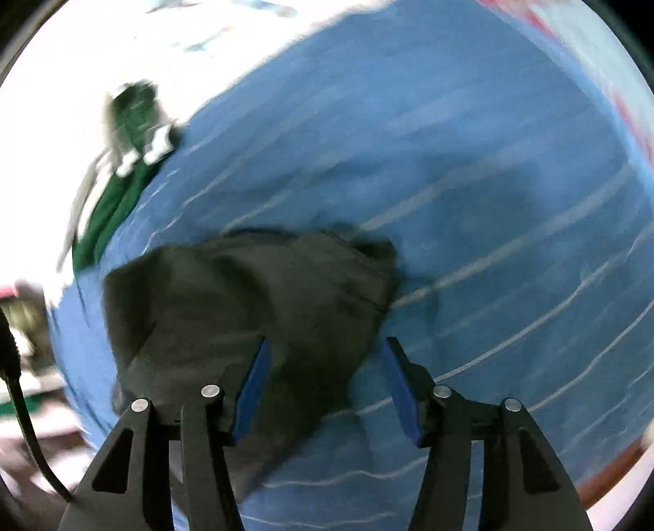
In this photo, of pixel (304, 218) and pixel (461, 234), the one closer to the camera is pixel (461, 234).
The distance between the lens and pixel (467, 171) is 17.7 cm.
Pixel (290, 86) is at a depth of 23.4 cm.
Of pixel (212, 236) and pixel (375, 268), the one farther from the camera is pixel (212, 236).
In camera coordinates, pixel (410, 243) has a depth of 19.6 cm.
